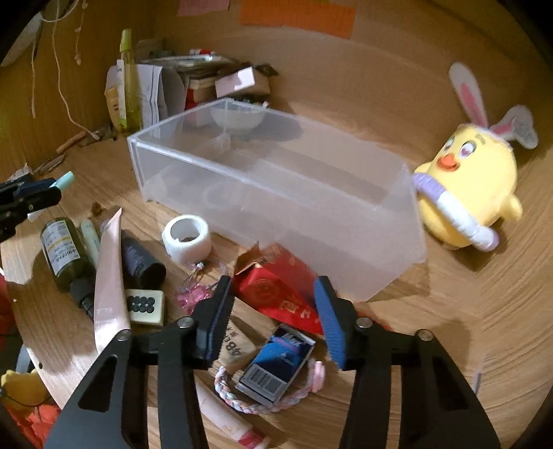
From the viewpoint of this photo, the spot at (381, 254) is 12.4 cm away.
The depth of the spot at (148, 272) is 13.2 cm.
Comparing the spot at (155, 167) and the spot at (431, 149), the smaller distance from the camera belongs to the spot at (155, 167).
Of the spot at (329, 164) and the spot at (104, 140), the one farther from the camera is the spot at (104, 140).
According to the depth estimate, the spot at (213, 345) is 6.7 cm from the camera.
